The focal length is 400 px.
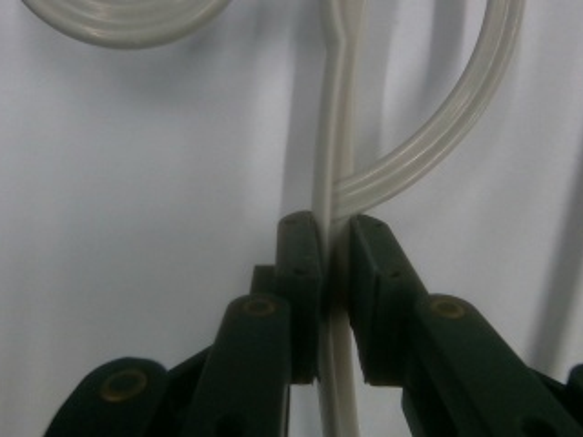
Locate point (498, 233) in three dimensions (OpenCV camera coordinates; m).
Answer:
(0.067, 0.005, 0.128)

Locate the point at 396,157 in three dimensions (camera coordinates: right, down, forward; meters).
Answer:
(0.025, -0.015, 0.095)

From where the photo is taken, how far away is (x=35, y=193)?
125 millimetres

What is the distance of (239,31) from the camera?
12.5 centimetres

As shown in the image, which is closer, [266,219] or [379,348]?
[379,348]

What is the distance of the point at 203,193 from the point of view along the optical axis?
126mm

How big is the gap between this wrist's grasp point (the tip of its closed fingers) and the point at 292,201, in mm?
21

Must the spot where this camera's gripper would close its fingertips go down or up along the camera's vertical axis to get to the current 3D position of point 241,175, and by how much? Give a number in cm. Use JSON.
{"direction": "up", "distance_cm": 2.0}

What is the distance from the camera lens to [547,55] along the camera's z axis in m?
0.126

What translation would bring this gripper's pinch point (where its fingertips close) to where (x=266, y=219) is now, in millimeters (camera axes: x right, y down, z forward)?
(-17, -6, 14)

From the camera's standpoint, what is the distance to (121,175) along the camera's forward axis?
0.411 ft

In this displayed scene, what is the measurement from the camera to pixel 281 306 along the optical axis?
0.068 m

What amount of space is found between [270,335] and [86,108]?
10.3 cm

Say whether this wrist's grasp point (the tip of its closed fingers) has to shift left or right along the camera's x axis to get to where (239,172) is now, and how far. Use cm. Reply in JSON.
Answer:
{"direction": "left", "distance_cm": 2.6}

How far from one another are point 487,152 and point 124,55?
0.119 meters

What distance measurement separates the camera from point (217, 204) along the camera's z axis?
12.6 cm

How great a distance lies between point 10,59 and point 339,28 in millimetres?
104

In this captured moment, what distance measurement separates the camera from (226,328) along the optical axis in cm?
6.2

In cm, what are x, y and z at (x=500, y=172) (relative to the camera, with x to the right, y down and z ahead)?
(6.7, -1.5, 12.7)

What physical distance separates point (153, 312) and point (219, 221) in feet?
0.118

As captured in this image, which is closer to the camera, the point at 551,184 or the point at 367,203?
the point at 367,203

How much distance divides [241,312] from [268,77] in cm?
8.4

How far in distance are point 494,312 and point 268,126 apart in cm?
9.5

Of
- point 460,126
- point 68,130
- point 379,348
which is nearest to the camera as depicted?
point 379,348

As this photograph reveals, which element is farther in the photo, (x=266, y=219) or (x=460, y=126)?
(x=266, y=219)

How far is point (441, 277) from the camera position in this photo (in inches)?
5.03

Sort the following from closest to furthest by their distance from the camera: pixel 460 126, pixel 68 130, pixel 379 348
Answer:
pixel 379 348 < pixel 460 126 < pixel 68 130
